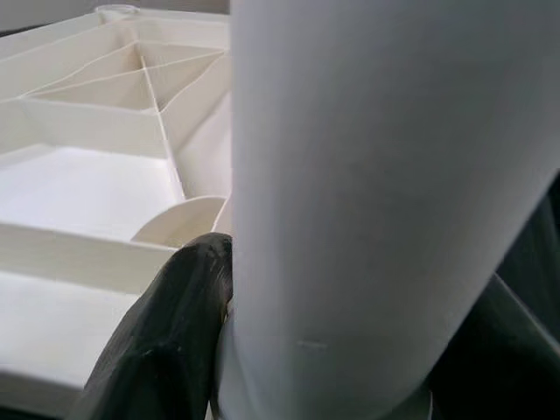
camera to pixel x=6, y=174 distance pls
Tell me briefly.
Answer:
Estimated at 8 inches.
depth of pixel x=223, y=300
Answer in a sentence.
Answer:
Pixel x=223, y=300 sits about 3 inches away.
In terms of distance to the camera, which is greater: pixel x=314, y=66 or pixel x=98, y=154? Answer in a sentence.
Answer:
Pixel x=98, y=154 is further.
Could you estimate how far pixel x=303, y=117 is from the camera? Tell me briefly.
Answer:
Roughly 2 inches from the viewpoint.
Tell me if pixel x=344, y=103 is nearer to the camera than 3.3 inches. Write 1 for yes and 0 for no.
Answer:
1
Please compute the straight-line distance between pixel x=209, y=358 and pixel x=303, y=117. Answer in a sentence.
Answer:
The distance is about 2 inches.
How far is pixel x=223, y=300 located from pixel x=314, y=66? Tell me briefly.
Answer:
Around 2 inches, point to point.
